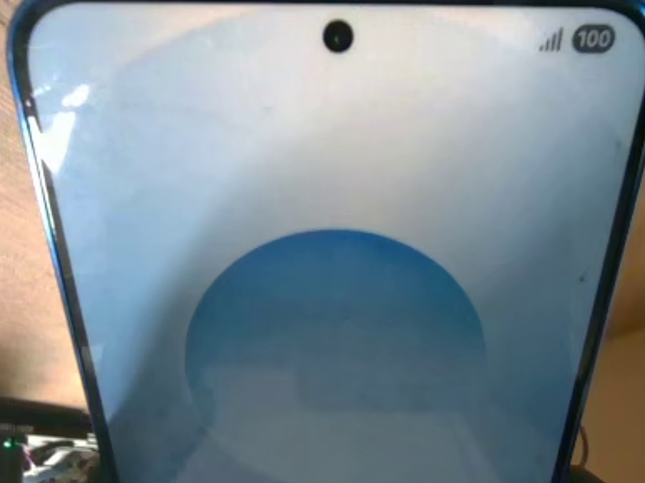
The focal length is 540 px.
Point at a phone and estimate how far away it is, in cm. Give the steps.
Position in the image: (337, 174)
Endpoints: (64, 299), (609, 299)
Apparent span = 609 - 64 = 545 px
True span ~ 7.7 cm
Depth = focal length * true span / apparent span = 540 * 7.7 / 545 = 7.6 cm
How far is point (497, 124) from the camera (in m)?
0.066
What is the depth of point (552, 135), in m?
0.067
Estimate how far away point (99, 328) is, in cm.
7.8
